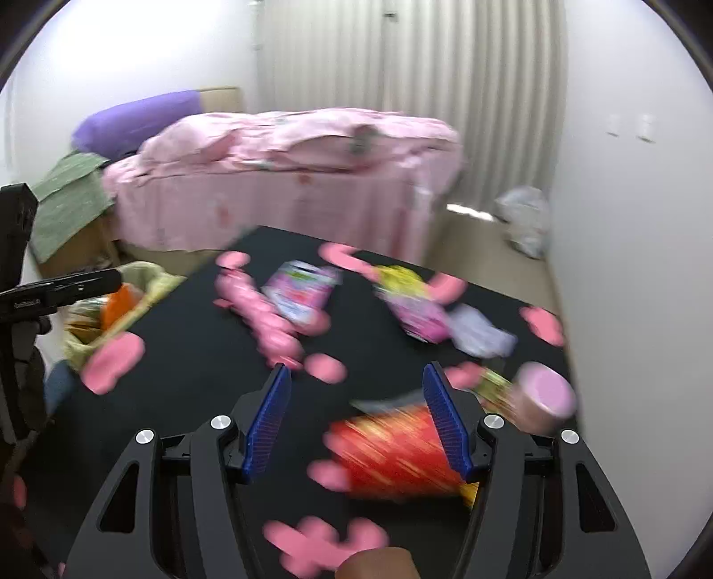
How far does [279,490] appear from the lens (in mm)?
161

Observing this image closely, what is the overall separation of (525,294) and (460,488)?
1.318 metres

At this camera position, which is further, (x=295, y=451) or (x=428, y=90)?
(x=428, y=90)

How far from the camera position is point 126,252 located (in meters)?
1.351

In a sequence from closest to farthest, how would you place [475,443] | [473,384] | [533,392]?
[475,443], [533,392], [473,384]

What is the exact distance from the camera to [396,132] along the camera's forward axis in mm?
578

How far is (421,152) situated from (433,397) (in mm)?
768

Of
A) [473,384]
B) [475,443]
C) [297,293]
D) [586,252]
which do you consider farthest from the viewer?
[586,252]

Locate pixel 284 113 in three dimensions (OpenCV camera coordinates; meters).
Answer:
(-0.272, -0.695, 0.833)

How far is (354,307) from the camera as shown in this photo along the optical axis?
32.4cm

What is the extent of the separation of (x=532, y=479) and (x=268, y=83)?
3.195 metres

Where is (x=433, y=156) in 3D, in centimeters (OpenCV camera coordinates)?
(24.5, -45.8, 77.8)

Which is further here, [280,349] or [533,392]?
[280,349]

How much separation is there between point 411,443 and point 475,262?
1437 millimetres

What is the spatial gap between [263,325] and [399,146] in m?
0.533

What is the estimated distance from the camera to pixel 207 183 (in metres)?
0.668

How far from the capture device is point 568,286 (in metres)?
1.010

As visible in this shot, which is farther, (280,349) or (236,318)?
(236,318)

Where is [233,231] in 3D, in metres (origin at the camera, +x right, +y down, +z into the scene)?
(-0.355, -0.197, 0.722)

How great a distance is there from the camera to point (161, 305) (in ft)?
0.934

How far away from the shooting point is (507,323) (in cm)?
33.5

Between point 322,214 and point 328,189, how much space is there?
58mm

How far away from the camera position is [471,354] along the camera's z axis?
0.935ft
